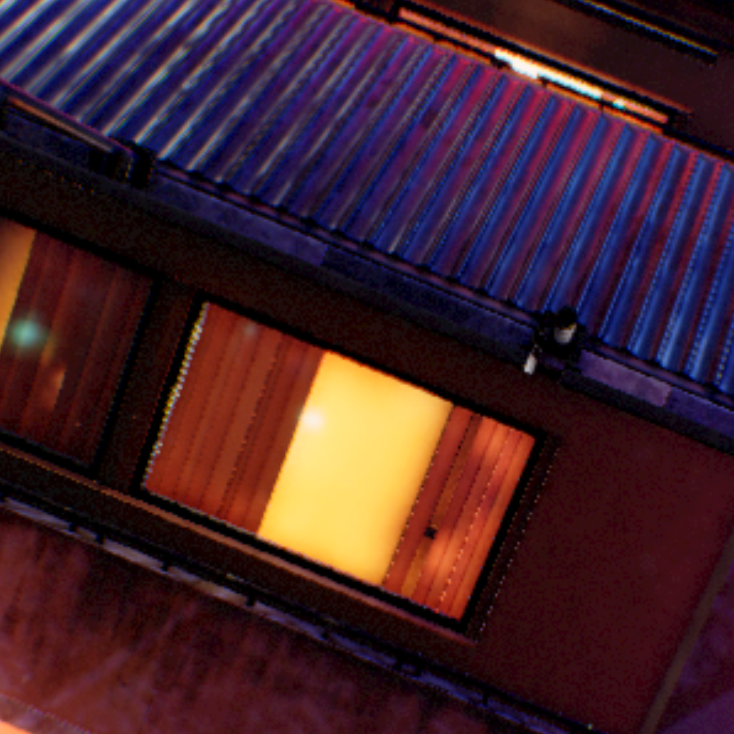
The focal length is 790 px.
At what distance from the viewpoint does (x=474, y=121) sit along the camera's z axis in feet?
16.3

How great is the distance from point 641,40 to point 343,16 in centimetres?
301

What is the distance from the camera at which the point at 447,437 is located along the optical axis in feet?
19.3

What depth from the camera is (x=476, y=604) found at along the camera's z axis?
18.3 ft

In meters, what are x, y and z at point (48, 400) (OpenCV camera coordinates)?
(-2.39, 0.33, 6.60)

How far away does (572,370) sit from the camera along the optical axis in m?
3.03

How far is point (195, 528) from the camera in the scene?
19.6 feet

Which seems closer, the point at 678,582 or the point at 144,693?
the point at 144,693

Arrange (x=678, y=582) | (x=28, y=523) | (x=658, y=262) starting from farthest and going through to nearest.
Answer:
(x=678, y=582) > (x=28, y=523) > (x=658, y=262)

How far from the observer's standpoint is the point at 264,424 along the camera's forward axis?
20.4 ft

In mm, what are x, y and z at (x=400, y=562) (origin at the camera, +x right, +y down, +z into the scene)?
(274, 1526, 5934)

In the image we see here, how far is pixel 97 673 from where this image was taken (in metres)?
4.62

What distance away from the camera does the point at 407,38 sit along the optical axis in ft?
17.6

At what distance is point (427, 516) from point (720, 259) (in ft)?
9.17

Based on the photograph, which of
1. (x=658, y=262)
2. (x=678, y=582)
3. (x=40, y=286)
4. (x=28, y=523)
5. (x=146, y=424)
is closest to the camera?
(x=658, y=262)

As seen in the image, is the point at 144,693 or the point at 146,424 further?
the point at 146,424

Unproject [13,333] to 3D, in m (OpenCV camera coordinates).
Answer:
(-2.62, -0.18, 6.68)

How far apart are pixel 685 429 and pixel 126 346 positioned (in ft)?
15.4

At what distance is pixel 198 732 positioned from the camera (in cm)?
448

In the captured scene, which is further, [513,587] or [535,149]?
[513,587]

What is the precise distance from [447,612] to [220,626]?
204 centimetres

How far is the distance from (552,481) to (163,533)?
2.87m

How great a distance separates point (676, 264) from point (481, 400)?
164cm
